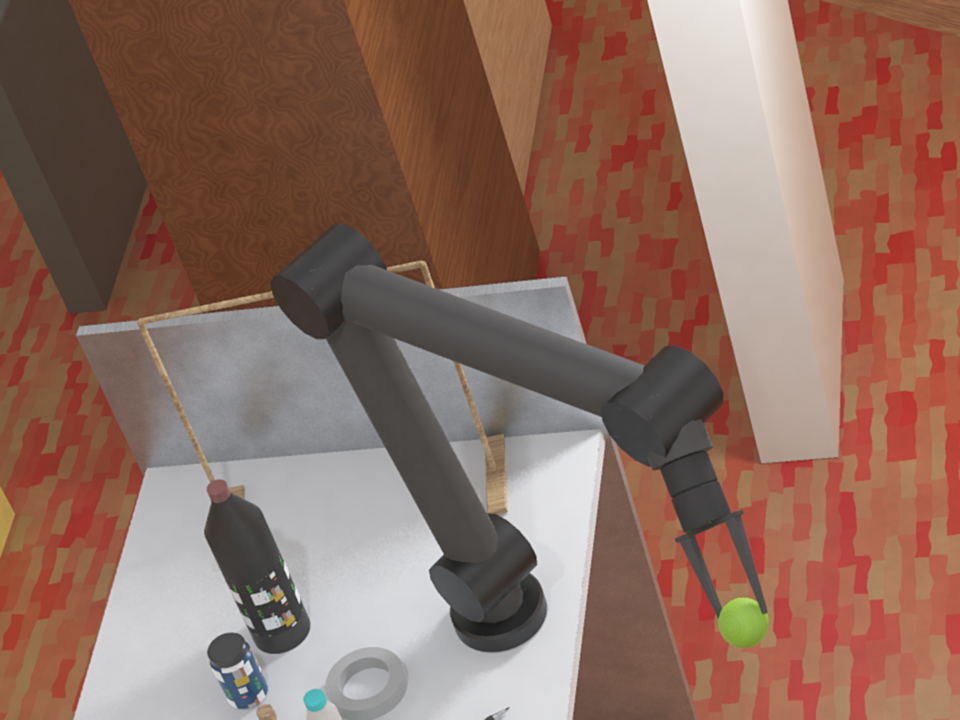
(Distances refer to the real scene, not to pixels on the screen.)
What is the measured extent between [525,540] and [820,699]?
1.040m

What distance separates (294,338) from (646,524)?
1184 millimetres

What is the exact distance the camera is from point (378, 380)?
337.0cm

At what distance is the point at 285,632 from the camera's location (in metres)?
3.692

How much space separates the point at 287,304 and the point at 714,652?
1.503 m

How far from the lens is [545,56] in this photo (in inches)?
233.74

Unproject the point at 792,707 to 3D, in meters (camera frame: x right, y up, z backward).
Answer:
(0.539, -0.600, -4.406)

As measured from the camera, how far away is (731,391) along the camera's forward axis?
5003 mm

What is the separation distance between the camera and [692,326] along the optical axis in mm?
5165

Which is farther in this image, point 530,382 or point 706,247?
point 706,247

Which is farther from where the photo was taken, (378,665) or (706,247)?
(706,247)

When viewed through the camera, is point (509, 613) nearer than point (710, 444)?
No

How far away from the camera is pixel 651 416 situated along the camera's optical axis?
10.196 ft

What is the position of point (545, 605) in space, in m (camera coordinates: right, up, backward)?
(0.093, -0.350, -3.637)

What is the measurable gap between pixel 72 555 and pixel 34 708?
1.276 ft

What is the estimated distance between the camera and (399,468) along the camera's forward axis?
346.7 cm

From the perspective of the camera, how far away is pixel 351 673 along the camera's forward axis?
3.647 m
